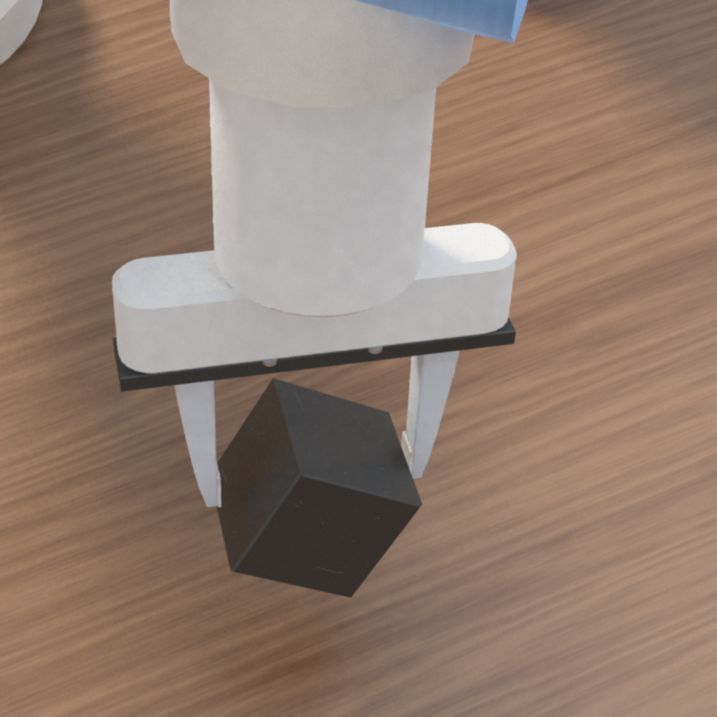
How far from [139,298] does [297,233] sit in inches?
2.25

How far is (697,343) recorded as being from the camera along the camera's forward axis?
68.0cm

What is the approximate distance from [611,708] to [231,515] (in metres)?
0.18

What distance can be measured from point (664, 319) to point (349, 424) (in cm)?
22.1

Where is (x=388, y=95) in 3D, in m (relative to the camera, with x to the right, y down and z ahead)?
(0.008, -0.067, 0.381)

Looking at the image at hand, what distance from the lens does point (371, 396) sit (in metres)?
0.66

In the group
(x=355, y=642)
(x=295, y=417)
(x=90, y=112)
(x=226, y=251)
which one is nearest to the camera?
(x=226, y=251)

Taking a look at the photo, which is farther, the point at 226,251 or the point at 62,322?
the point at 62,322

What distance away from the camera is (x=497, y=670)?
23.69 inches

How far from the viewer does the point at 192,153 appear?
72.0cm

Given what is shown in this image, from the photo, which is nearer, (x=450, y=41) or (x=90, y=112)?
(x=450, y=41)

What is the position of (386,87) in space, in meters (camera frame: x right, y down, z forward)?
(0.007, -0.069, 0.379)

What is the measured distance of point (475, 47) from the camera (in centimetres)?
75.9

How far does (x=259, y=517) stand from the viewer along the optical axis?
500 millimetres

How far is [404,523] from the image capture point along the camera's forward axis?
20.11 inches

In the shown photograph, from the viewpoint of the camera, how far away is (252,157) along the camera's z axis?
0.41 metres

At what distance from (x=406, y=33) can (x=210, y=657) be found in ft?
1.02
